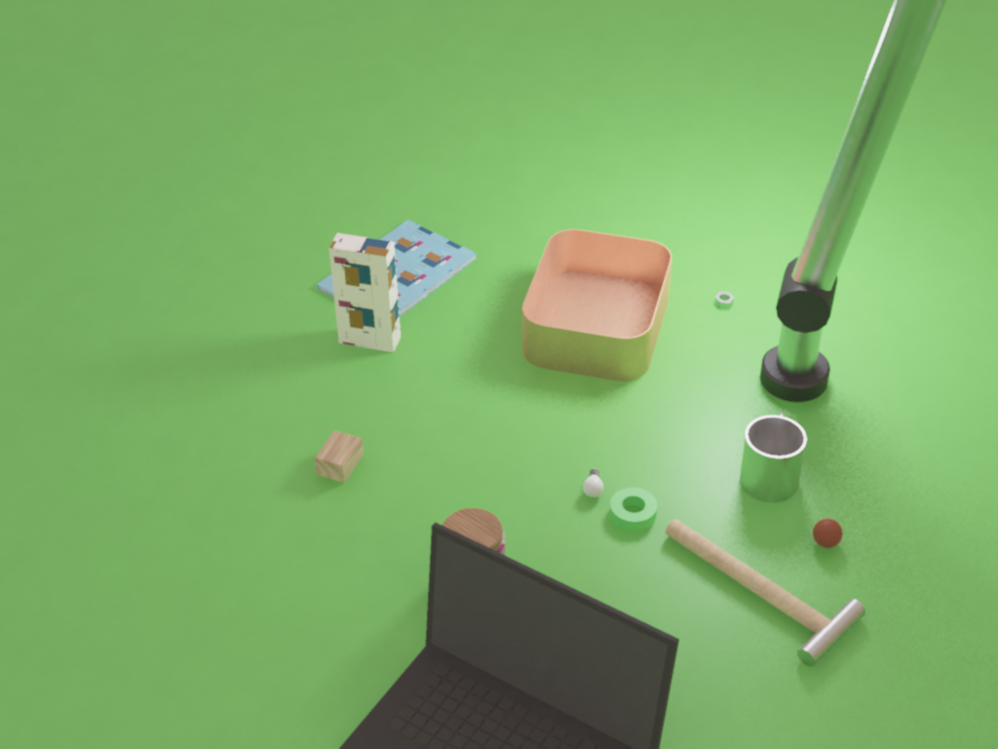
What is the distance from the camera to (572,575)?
207.0 cm

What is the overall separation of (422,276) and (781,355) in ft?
1.96

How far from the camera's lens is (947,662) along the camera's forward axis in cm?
195.8

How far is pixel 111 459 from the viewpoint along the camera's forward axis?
88.18 inches

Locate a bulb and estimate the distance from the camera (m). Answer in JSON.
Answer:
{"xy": [594, 484], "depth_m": 2.156}

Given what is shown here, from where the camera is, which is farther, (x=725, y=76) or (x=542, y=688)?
(x=725, y=76)

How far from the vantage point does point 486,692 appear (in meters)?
1.92

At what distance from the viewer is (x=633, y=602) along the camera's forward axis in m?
2.04

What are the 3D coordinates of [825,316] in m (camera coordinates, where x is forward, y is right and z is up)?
(2.198, 0.459, 0.081)

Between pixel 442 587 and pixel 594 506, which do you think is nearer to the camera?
pixel 442 587

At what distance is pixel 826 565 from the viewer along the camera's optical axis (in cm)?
207.8

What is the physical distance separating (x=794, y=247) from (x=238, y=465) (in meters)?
0.99

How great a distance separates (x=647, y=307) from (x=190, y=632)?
89.7 centimetres

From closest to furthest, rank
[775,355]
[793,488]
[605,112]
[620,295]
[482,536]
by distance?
[482,536]
[793,488]
[775,355]
[620,295]
[605,112]

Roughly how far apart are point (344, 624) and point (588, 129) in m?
1.20

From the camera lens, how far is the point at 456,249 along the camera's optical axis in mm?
2579

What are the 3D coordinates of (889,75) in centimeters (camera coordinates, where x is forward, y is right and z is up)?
(194.3, 48.4, 37.1)

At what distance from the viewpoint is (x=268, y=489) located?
2.19 metres
